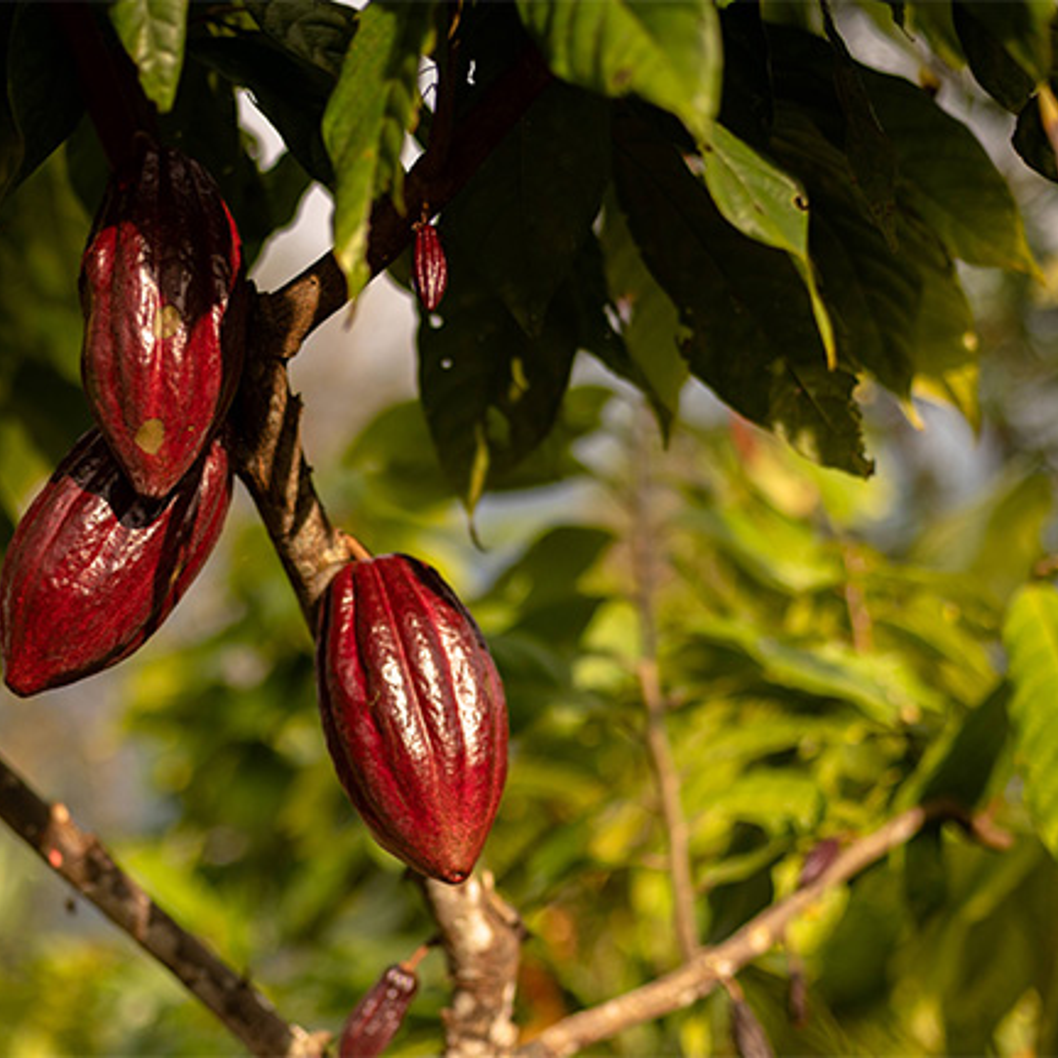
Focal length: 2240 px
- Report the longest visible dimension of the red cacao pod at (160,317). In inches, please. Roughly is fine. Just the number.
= 6
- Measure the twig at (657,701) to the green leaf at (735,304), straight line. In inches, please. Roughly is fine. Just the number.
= 24
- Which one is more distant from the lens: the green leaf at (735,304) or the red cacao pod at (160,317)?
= green leaf
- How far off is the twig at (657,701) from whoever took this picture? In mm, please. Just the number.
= 1707
